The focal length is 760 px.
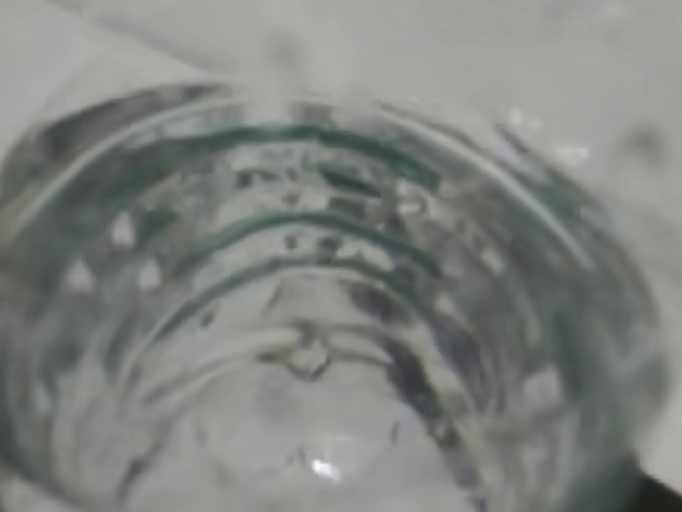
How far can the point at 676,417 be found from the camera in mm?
434

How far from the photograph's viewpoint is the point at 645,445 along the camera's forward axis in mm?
415

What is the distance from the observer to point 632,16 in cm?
46.4

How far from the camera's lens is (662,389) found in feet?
1.47

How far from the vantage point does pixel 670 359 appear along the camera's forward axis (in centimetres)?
47.0

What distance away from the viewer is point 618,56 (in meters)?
0.47
